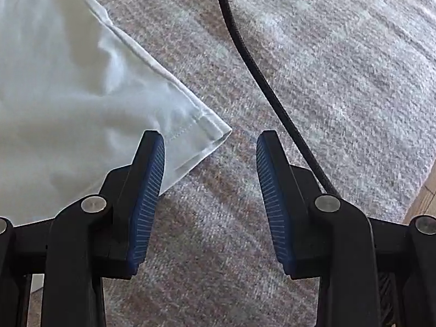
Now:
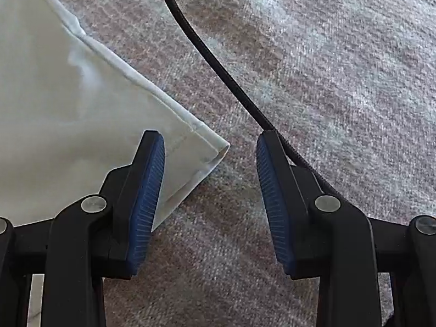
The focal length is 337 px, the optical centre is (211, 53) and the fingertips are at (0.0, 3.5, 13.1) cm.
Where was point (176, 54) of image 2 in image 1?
[190, 54]
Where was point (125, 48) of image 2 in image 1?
[146, 42]
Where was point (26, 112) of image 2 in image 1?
[56, 84]
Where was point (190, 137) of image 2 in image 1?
[201, 120]
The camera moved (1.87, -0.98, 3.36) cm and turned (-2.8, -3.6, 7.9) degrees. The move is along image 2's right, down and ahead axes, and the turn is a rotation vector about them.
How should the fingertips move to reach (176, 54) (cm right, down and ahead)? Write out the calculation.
Match in image 1: (190, 54)
Lens distortion: small
Corrected for the turn = (190, 54) rotated by (2.8, 3.6, -7.9) degrees = (210, 39)
Disparity in x = 210 - 176 = 34 px
Pixels from centre = 210 - 211 = -1 px
Depth = (focal length × move right - pixels from centre × move ahead) / disparity = (337 × 1.87 - (-1) × 3.36) / 34 = (630.19 - (-3.36)) / 34 = 633.55 / 34 = 18.6 cm
Right of the camera = (x - centre x) × depth / focal length = (176 - 211) × 18.6 / 337 = -1.9 cm
Down from the camera = (y - centre y) × depth / focal length = (54 - 53) × 18.6 / 337 = 0.1 cm
Offset = (right, down, depth) - fingertips = (-1.9, 0.1, 18.6) - (0.0, 3.5, 13.1) = (-1.9, -3.4, 5.5) cm
Between the fingers? no
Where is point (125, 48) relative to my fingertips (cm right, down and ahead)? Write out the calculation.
Match in image 1: (146, 42)
Lens distortion: small
Corrected for the turn = (146, 42) rotated by (2.8, 3.6, -7.9) degrees = (166, 33)
Disparity in x = 166 - 125 = 41 px
Pixels from centre = 166 - 211 = -45 px
Depth = (focal length × move right - pixels from centre × move ahead) / disparity = (337 × 1.87 - (-45) × 3.36) / 41 = (630.19 - (-151.2)) / 41 = 781.39 / 41 = 19.1 cm
Right of the camera ≈ -5.0 cm
Down from the camera ≈ -0.3 cm
Offset = (right, down, depth) - fingertips = (-5.0, -0.3, 19.1) - (0.0, 3.5, 13.1) = (-5.0, -3.8, 6.0) cm
Between the fingers? no
